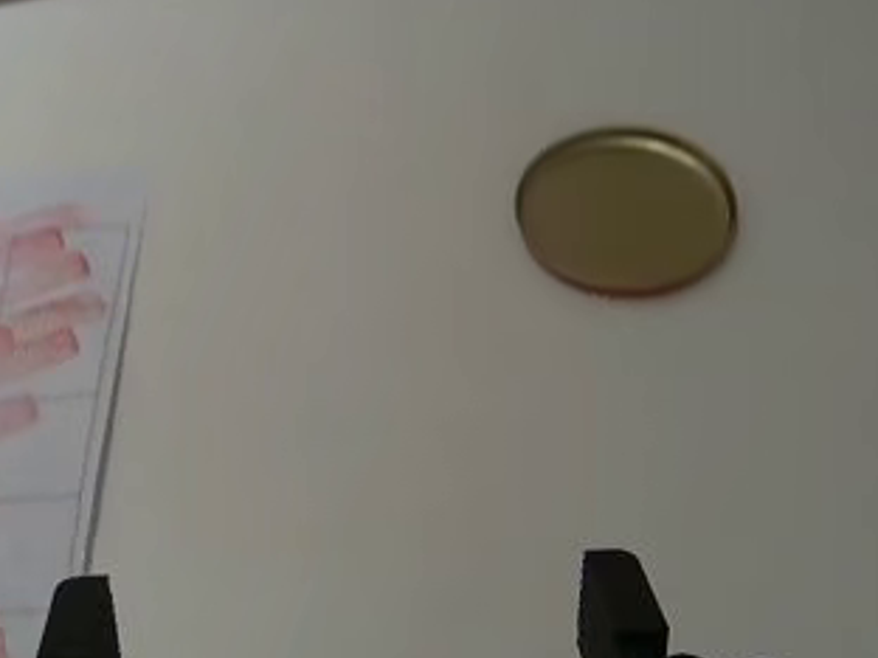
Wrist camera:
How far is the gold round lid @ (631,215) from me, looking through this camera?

Around 34 cm

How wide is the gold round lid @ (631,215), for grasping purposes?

Around 6 cm

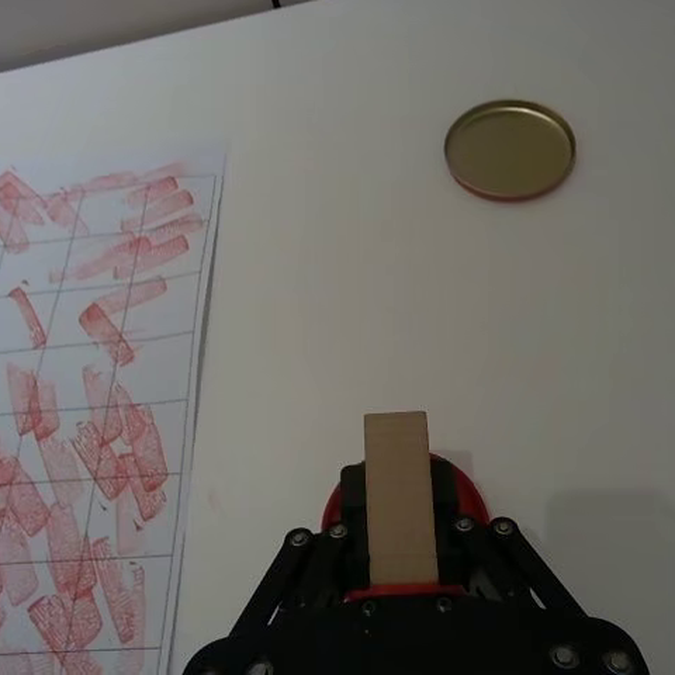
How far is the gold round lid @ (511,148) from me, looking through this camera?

Around 28 cm

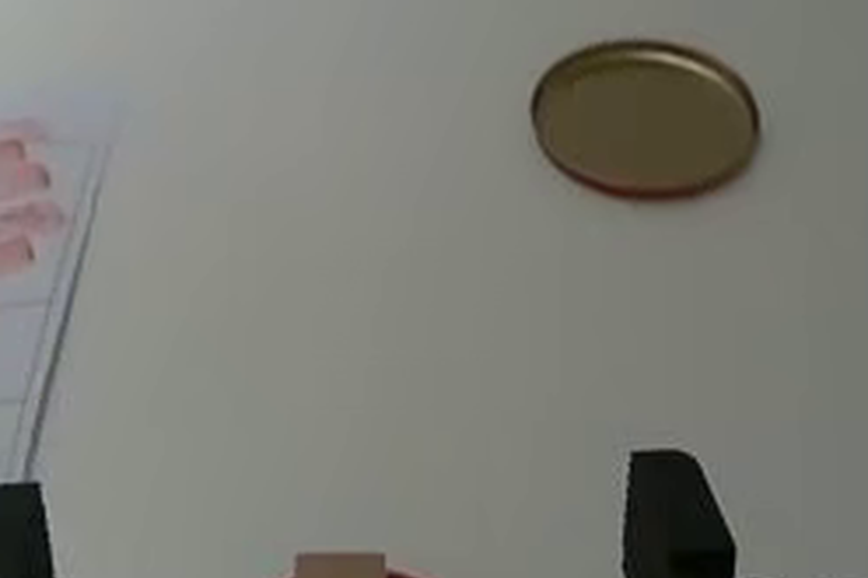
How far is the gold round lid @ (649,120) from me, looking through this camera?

Around 41 cm

